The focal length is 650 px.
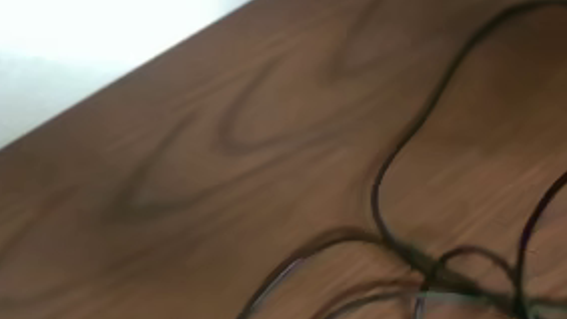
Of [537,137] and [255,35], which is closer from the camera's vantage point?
[537,137]

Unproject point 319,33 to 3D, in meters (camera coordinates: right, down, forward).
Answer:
(0.030, -0.106, 0.546)

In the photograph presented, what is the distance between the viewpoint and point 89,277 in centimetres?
44.6

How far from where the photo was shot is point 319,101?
1.675ft

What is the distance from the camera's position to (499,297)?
1.396 feet

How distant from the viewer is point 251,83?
0.523 m

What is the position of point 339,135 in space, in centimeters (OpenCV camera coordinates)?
(4.3, -1.8, 49.5)

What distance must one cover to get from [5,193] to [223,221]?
16.6 cm

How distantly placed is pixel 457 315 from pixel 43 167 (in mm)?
318

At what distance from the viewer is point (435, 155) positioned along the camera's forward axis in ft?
1.580

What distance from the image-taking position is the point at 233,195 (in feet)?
1.552

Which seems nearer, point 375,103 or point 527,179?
point 527,179

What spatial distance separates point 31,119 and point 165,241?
0.490 feet

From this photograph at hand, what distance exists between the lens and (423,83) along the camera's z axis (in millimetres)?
515

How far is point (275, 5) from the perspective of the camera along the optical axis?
22.22 inches

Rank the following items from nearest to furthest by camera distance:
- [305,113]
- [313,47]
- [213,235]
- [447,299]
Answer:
[447,299] → [213,235] → [305,113] → [313,47]

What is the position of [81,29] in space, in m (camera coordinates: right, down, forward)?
(-0.147, -0.095, 0.473)

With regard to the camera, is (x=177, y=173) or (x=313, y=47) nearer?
(x=177, y=173)

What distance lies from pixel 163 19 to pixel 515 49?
0.936ft

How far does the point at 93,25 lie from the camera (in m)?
0.477

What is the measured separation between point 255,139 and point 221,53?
0.295 ft

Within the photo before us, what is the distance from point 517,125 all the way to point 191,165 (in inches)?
9.76

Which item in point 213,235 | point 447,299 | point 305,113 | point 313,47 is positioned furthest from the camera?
point 313,47
